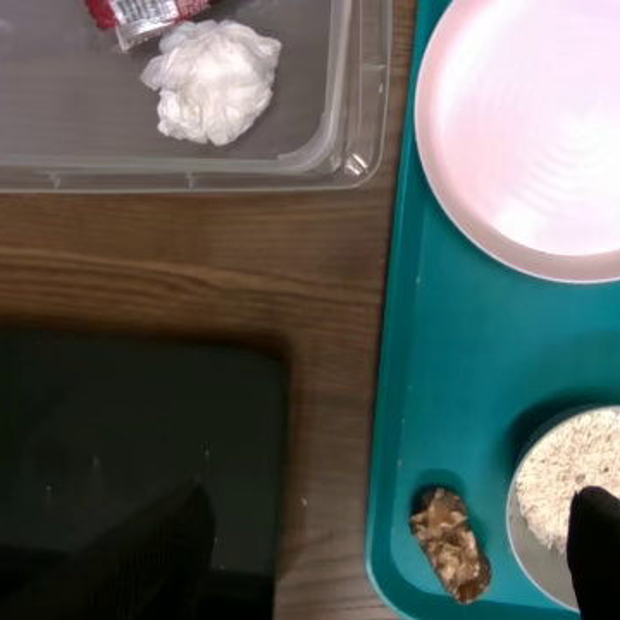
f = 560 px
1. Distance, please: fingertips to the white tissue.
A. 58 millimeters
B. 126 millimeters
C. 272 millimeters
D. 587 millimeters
C
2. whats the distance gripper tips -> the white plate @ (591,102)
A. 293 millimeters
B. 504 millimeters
A
